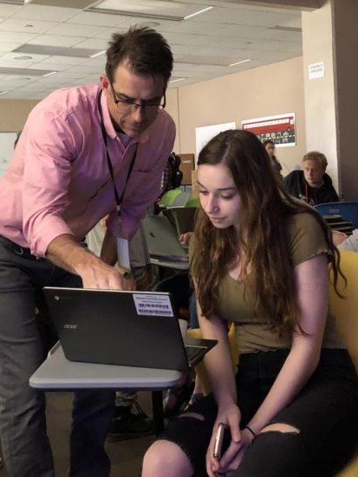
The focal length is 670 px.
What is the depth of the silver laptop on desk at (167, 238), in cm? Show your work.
Edge pixels: (148, 215), (172, 261)
Real size ~ 29.4 cm
Apparent size = sqrt((172 - 148)**2 + (261 - 215)**2) = 52 px
Depth = focal length * real size / apparent size = 670 * 29.4 / 52 = 378.8 cm
